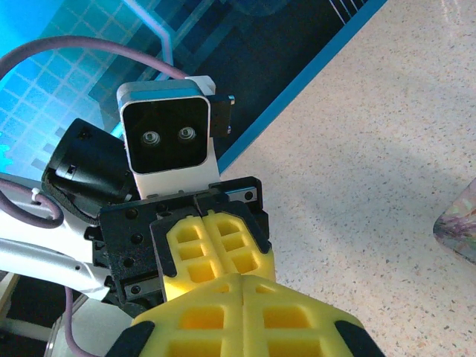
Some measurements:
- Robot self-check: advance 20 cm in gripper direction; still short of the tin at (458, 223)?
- nope
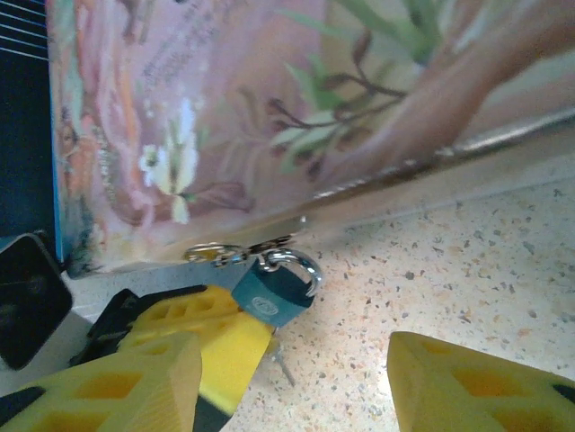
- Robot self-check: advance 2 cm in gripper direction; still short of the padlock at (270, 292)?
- yep
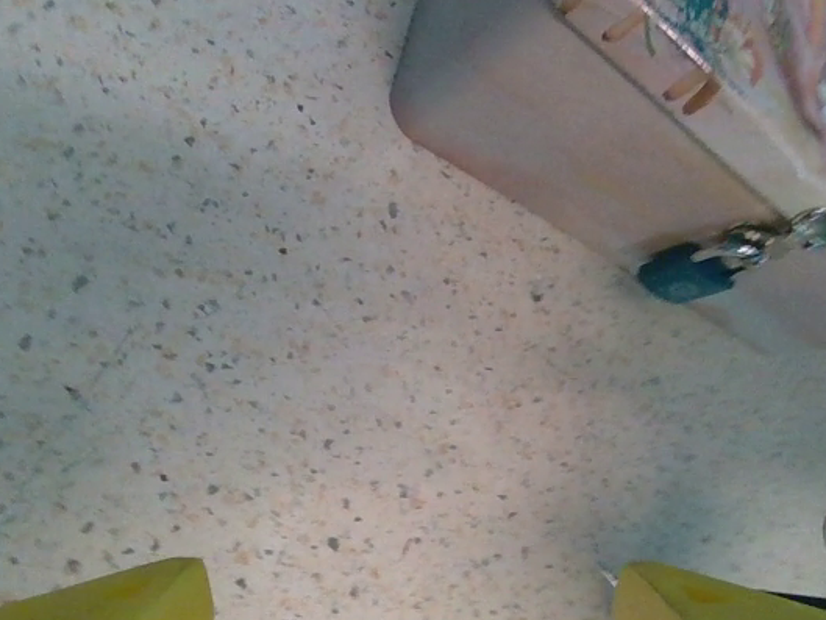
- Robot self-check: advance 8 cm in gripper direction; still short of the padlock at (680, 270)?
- yep
